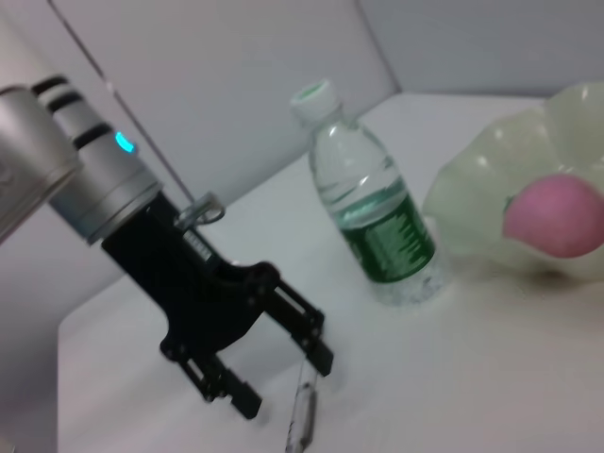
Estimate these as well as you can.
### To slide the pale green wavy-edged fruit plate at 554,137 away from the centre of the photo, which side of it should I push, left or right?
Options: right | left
left

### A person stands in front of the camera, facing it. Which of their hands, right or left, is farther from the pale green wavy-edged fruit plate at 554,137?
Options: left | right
right

